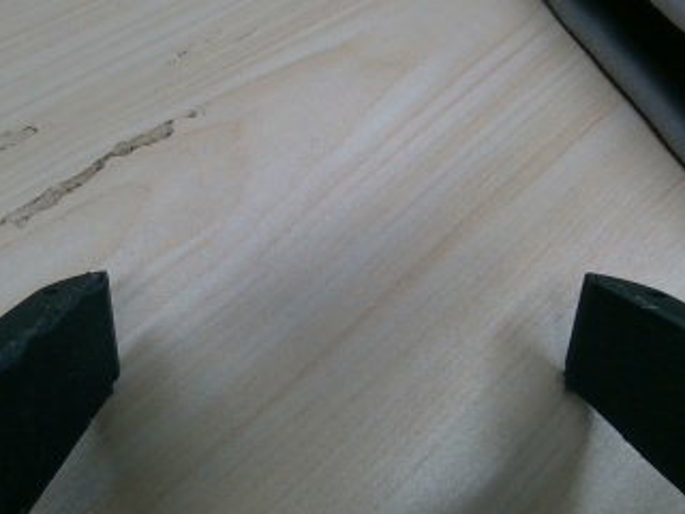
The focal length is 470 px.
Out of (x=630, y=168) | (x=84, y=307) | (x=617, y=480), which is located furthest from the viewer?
(x=630, y=168)

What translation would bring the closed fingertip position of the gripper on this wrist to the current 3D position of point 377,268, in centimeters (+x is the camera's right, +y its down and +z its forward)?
(0.9, -0.5, 0.1)

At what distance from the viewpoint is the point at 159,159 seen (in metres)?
0.123

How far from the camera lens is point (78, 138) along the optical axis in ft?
0.405

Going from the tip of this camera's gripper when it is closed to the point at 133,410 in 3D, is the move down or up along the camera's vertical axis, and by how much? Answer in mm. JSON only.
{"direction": "down", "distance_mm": 25}

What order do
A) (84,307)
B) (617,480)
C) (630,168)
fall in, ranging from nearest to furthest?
(84,307) < (617,480) < (630,168)

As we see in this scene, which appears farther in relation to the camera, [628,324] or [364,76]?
[364,76]

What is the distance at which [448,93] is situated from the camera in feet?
0.460

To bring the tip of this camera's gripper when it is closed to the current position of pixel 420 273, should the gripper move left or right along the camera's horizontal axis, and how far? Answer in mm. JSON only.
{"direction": "right", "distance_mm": 20}

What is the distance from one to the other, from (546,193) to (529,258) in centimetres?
2.0

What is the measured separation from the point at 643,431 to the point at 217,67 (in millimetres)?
135

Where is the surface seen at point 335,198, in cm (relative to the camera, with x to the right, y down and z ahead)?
(-0.2, -1.5, 12.2)

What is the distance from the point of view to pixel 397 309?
0.111 m

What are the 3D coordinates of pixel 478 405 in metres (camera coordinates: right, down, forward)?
(0.029, 0.032, 0.104)

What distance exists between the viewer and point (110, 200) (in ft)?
0.381

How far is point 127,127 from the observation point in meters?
0.126

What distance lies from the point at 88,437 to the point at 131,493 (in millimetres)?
15

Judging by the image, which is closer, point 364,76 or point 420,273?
point 420,273

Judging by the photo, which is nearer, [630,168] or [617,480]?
[617,480]

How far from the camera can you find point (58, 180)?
117 mm

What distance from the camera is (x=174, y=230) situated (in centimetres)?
11.4

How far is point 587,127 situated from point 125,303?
0.134 metres

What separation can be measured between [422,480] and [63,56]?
15.4cm

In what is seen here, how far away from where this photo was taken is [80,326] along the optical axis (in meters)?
0.071

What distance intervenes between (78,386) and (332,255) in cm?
6.3

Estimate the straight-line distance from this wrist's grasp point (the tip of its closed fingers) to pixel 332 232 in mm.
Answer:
14

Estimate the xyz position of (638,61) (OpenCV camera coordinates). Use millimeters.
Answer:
(86, -57, 144)
